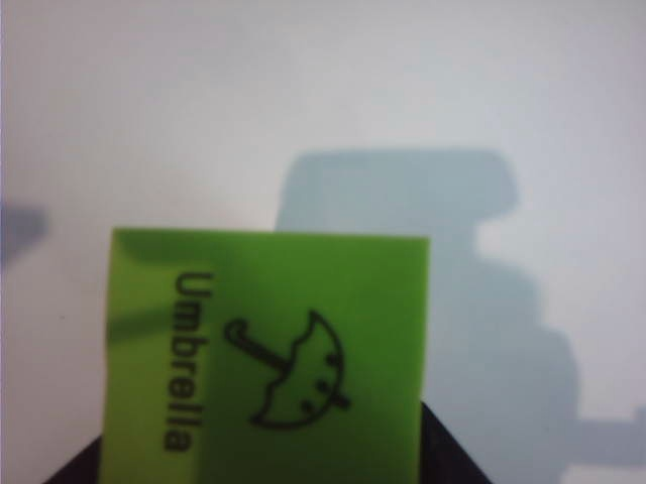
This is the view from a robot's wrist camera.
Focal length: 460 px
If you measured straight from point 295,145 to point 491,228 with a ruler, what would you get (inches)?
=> 3.1 inches
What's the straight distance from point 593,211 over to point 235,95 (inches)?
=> 5.5 inches
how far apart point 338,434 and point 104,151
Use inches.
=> 6.4 inches
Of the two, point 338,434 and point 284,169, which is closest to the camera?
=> point 338,434
